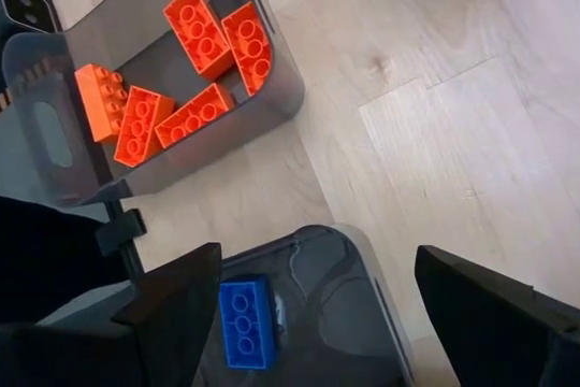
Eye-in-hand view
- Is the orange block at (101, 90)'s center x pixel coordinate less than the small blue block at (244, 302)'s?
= yes
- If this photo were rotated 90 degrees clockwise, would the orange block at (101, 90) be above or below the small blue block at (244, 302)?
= above
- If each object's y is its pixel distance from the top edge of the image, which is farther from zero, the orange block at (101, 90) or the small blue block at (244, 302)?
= the small blue block
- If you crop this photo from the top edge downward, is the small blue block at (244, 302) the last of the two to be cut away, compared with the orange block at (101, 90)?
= yes
